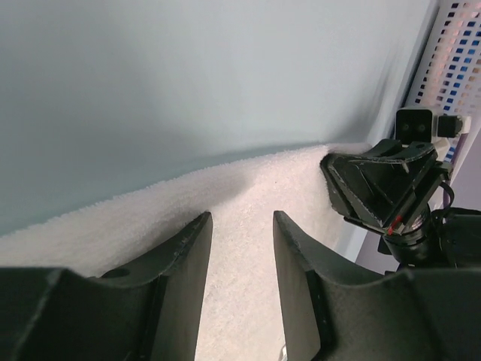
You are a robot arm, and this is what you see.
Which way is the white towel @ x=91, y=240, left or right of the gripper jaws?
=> left
